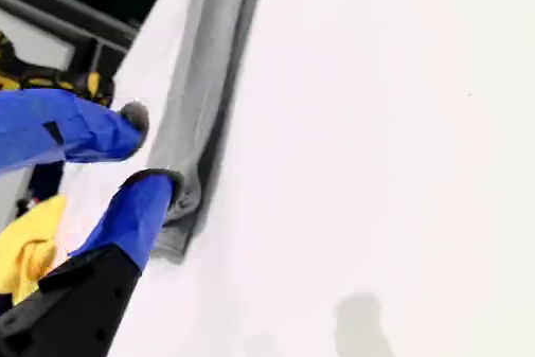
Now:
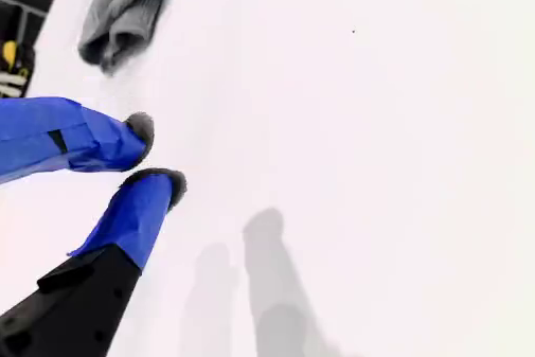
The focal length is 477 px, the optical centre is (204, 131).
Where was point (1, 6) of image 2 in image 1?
[79, 38]
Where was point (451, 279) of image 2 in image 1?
out of view
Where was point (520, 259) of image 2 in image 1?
out of view
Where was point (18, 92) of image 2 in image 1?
hidden
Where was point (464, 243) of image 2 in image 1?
out of view
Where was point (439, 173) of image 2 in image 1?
out of view
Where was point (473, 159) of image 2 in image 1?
out of view
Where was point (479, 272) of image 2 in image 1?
out of view
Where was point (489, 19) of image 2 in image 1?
out of view
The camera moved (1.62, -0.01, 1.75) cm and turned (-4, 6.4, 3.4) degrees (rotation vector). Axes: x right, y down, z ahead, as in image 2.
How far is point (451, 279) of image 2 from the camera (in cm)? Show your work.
In image 1: out of view, so can't triangulate
Depth: about 10.9 cm
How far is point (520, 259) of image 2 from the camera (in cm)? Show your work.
In image 1: out of view, so can't triangulate
Depth: about 9.9 cm
